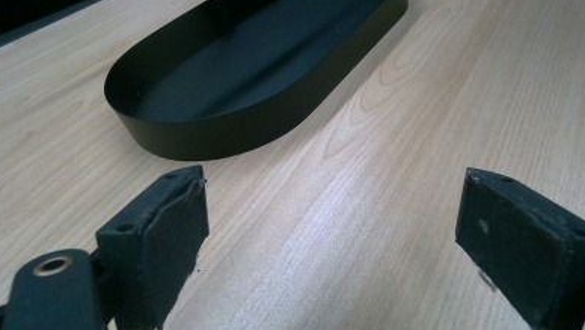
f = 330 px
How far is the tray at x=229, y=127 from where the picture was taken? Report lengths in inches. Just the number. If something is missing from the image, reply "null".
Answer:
7.3
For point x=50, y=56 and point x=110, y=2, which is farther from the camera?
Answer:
point x=110, y=2
